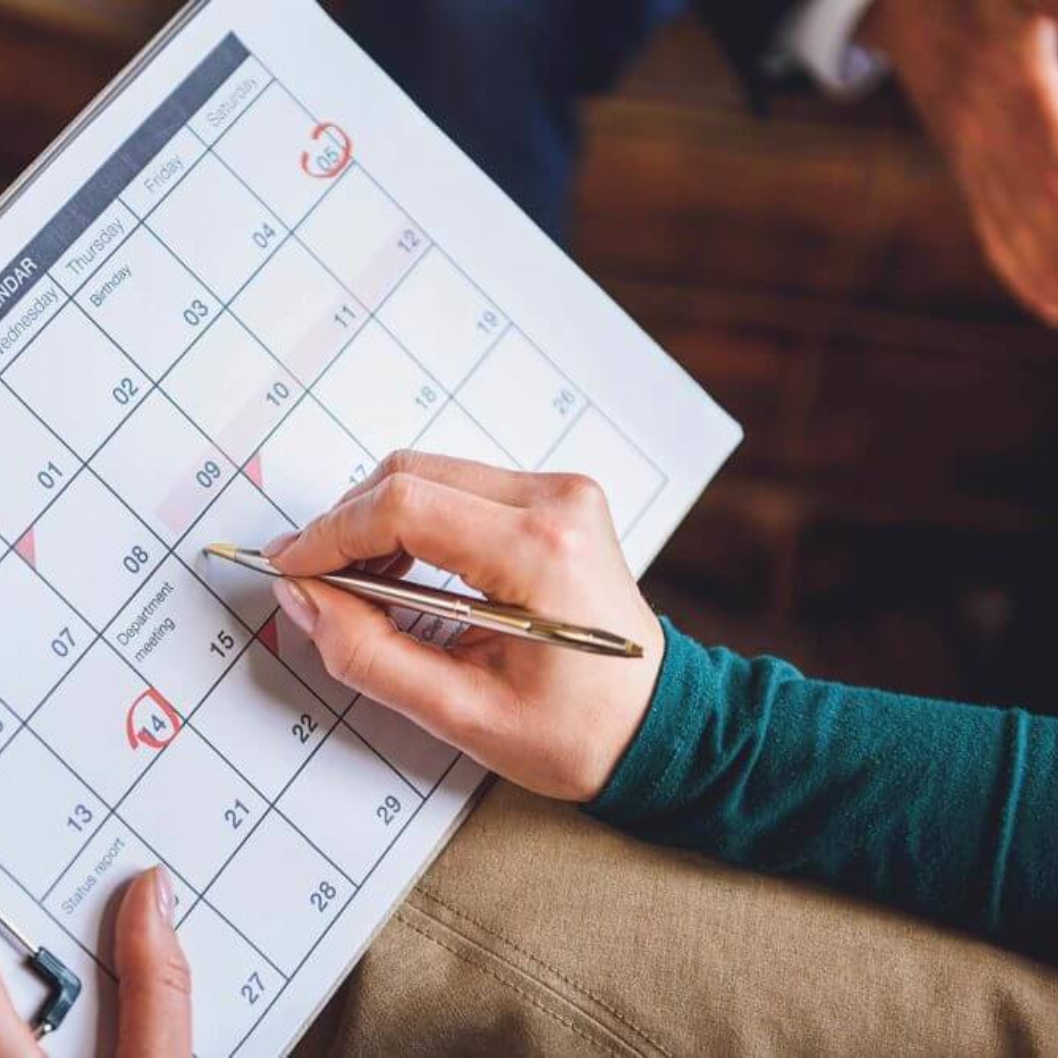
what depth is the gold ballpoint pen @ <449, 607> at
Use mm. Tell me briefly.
About 558 millimetres.

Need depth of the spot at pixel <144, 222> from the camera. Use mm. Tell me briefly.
601 millimetres or so.

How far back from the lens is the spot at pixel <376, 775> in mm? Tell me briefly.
Maybe 598 millimetres.

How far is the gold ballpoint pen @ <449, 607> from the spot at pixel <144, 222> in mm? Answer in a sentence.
It's about 163 millimetres.

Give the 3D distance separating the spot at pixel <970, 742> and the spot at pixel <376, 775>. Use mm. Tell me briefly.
Just about 194 millimetres.

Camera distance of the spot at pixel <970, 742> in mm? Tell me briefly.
601 millimetres from the camera.

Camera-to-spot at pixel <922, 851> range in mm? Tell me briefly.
594 millimetres.

